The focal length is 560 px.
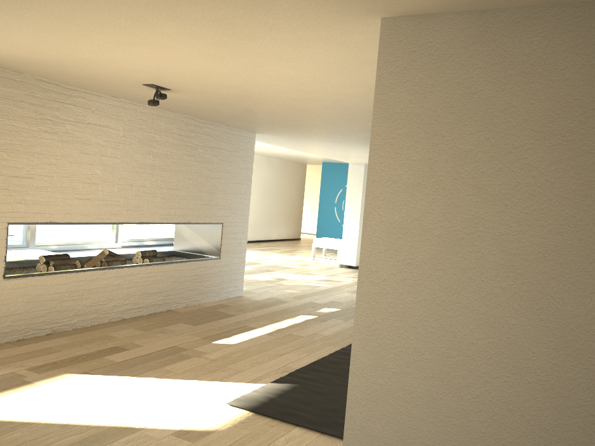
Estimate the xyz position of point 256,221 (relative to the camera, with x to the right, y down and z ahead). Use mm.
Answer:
(-1036, -32, 14189)

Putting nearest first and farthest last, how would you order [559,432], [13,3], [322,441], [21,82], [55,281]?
[559,432] → [13,3] → [322,441] → [21,82] → [55,281]

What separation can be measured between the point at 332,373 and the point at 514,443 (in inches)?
85.3

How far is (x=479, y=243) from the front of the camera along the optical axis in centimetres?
197

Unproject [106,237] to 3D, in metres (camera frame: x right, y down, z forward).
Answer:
(-3.46, 0.27, 10.30)

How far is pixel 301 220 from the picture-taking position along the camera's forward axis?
1627 centimetres

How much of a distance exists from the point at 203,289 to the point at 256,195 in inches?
318

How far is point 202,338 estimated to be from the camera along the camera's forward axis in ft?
15.4

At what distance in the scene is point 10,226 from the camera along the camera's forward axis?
28.0 ft

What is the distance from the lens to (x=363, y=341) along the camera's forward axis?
7.14 feet

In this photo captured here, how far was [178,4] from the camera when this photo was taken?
87.1 inches

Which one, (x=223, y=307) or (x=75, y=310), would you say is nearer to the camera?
(x=75, y=310)

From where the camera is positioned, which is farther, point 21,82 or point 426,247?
point 21,82

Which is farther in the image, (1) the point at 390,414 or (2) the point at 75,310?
(2) the point at 75,310

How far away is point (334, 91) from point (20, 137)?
2.29 metres

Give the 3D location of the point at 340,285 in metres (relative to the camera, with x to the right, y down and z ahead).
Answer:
(0.63, 0.92, 8.24)

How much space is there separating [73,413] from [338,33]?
235 centimetres

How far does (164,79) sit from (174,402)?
6.83 feet

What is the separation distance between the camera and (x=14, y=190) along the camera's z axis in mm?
4090

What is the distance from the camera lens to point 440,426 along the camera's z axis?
203 centimetres

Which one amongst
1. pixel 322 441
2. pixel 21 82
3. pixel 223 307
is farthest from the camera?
pixel 223 307

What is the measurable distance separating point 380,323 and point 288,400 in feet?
4.90

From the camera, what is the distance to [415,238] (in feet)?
6.81
